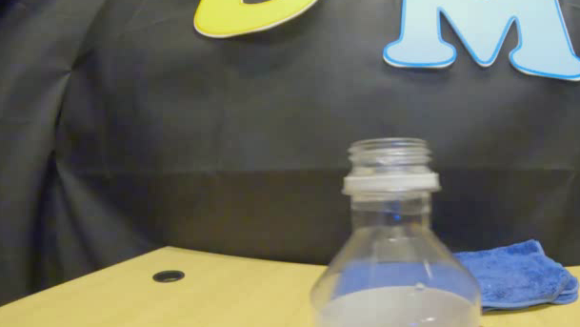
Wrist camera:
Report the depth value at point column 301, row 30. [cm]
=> 55.4 centimetres
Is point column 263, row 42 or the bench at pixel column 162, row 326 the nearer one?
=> the bench at pixel column 162, row 326
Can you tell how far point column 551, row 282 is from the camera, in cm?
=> 26.1 centimetres
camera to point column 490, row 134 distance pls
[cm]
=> 41.8 centimetres
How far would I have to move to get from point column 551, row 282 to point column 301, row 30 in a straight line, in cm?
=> 65.2 centimetres
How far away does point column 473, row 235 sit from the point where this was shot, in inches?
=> 16.7 inches
